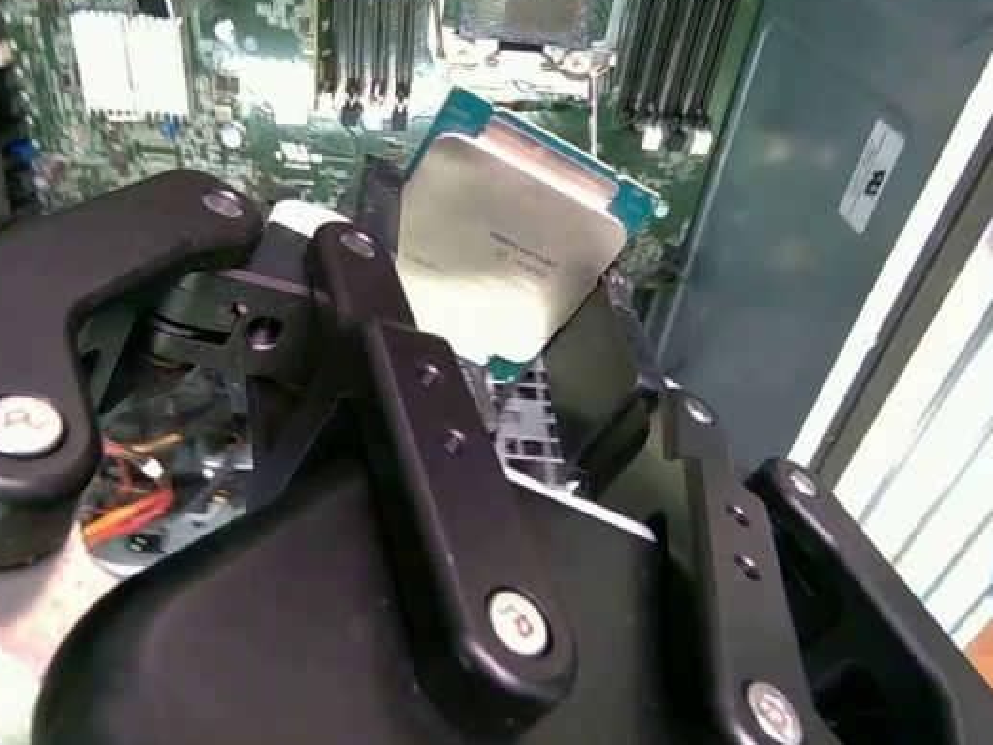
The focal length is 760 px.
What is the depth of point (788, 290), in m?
0.26
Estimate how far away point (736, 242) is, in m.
0.30
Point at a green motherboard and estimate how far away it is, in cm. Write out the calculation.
Location: (273, 67)
Edge pixels: (8, 61), (742, 61)
Span in pixels = 742 − 8 = 734 px
True span ≈ 30.5 cm
Depth = focal length × true span / span in pixels = 760 × 30.5 / 734 = 31.6 cm
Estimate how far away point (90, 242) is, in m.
0.08
